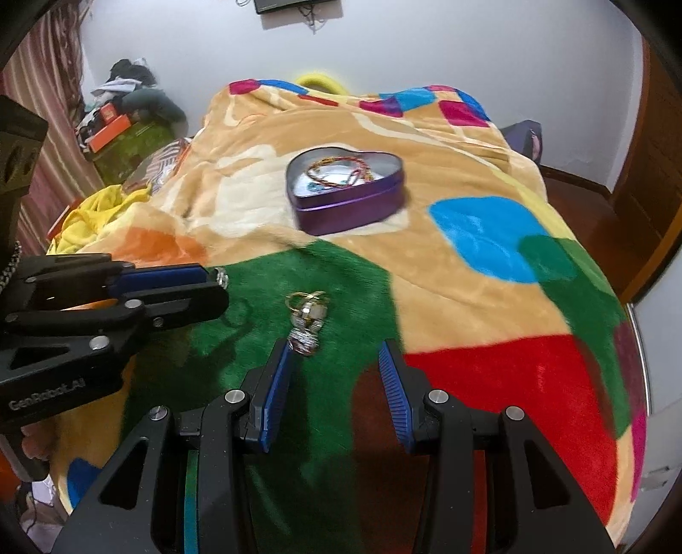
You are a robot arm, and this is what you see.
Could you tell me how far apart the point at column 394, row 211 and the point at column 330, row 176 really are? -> 6.1 centimetres
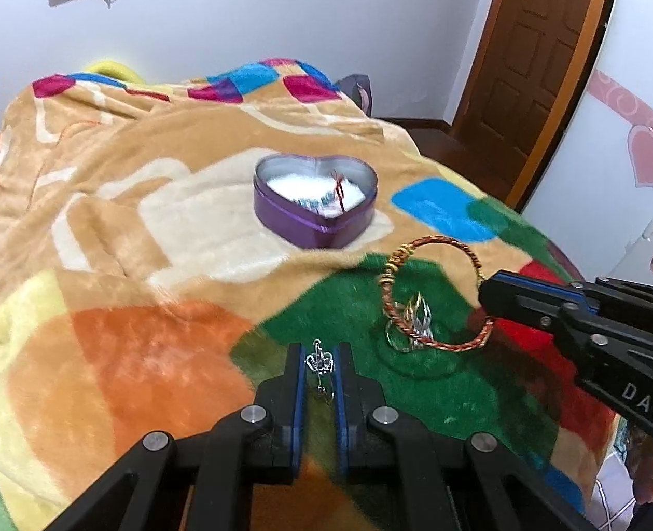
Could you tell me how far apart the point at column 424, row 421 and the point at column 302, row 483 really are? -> 6.9 centimetres
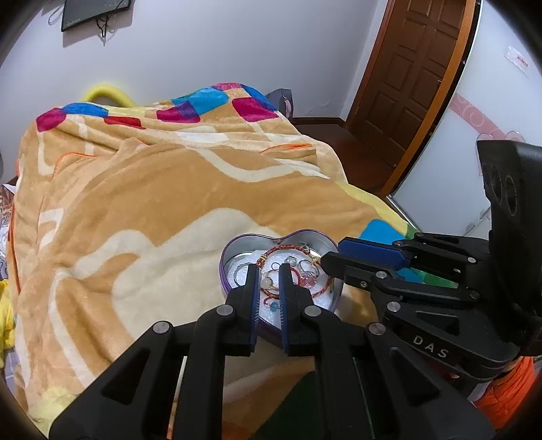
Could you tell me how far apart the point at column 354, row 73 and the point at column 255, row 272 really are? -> 214.2 centimetres
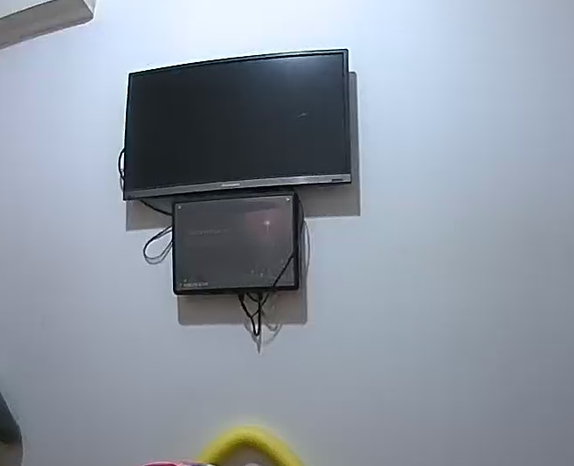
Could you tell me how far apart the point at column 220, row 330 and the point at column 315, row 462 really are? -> 51.3 centimetres
